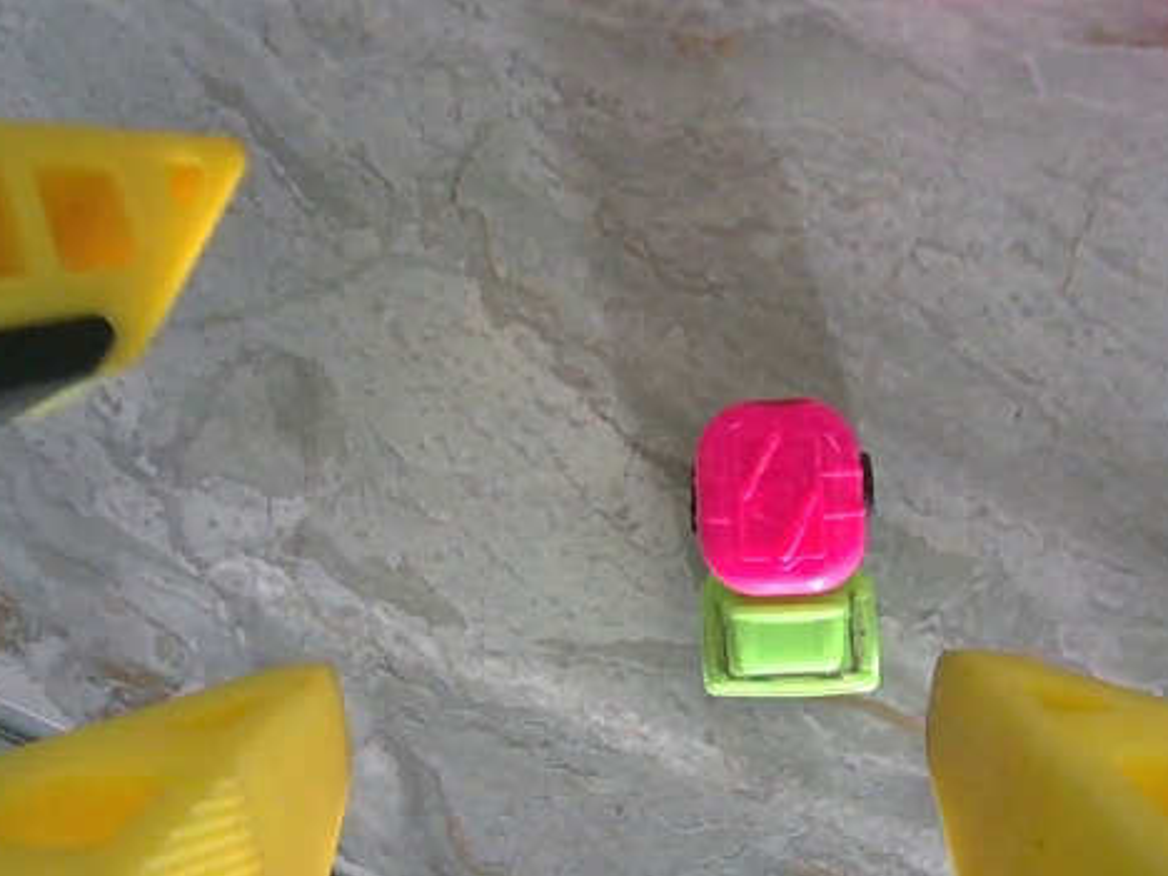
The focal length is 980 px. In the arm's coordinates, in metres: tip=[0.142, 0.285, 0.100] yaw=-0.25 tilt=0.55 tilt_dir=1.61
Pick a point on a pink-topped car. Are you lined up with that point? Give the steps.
Pink-topped car: at (782, 562)
Where the gripper would land: (702, 594)
Offset right in the image ≈ 0.013 m
Offset up in the image ≈ 0.006 m
Image right, in the arm's axes = (cos(yaw), sin(yaw)) = (cos(-0.25), sin(-0.25)) = (0.969, -0.247)
Image up, in the arm's axes = (-sin(yaw), cos(yaw)) = (0.247, 0.969)
Move = offset right · image right + offset up · image up = 0.013 · (0.969, -0.247) + 0.006 · (0.247, 0.969) = (0.014, 0.003) m
Target = tip + move = (0.142, 0.285) + (0.014, 0.003) = (0.156, 0.288) m
Length of the move = √(0.014² + 0.003²) = 0.014 m
Lined up (within 0.02 m)? 0.014 < 0.02, so yes
